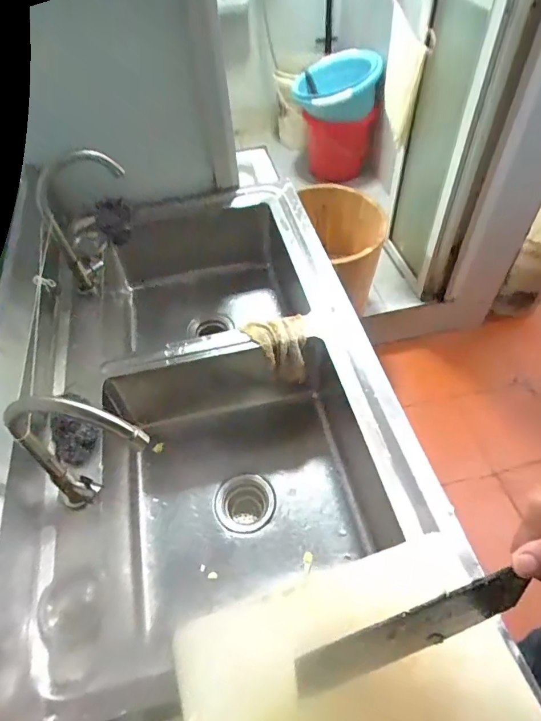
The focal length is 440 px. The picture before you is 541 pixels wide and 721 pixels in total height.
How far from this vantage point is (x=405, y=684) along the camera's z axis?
1.606ft

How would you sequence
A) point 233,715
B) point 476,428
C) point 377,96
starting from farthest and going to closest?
point 377,96 → point 476,428 → point 233,715

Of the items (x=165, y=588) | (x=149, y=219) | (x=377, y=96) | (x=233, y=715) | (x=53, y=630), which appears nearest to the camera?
(x=233, y=715)

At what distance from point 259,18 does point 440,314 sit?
4.190 feet

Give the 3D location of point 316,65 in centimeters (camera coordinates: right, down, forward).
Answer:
(19.6, -126.1, 189.0)

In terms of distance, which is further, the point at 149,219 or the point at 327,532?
the point at 149,219

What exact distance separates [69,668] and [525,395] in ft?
4.595

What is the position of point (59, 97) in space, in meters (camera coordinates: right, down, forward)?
(-0.423, -0.528, 0.887)

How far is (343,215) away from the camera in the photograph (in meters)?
1.363

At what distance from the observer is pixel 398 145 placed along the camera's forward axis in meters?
1.352

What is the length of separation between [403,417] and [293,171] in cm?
172.6

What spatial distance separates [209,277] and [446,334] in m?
0.963

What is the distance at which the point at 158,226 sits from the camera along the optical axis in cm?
102.2

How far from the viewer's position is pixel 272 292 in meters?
1.063

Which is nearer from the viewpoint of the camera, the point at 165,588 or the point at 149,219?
the point at 165,588

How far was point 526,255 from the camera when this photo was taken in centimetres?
142.9

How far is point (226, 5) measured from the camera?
165.1cm

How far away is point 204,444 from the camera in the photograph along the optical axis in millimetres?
885

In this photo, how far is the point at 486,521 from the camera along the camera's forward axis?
128.6 cm

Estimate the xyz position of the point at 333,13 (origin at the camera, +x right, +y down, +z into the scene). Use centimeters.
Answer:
(22.1, -121.3, 154.7)

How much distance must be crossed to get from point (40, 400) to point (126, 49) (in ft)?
2.350

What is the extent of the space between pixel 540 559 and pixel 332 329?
19.99 inches

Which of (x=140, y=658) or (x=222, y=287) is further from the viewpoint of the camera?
(x=222, y=287)
